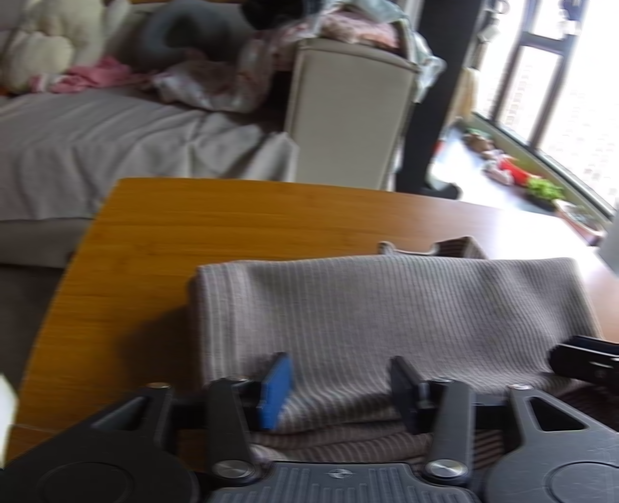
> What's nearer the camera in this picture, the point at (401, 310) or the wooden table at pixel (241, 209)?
the point at (401, 310)
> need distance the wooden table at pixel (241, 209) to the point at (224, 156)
42.1 centimetres
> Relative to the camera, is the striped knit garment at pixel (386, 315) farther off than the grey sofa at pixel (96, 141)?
no
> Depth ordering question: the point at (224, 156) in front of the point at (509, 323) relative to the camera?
no
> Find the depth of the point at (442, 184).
167.2 centimetres
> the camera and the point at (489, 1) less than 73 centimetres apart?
no
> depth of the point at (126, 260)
23.9 centimetres
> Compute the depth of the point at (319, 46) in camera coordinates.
60.8 centimetres
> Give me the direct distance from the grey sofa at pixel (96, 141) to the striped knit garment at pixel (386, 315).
73.1 centimetres
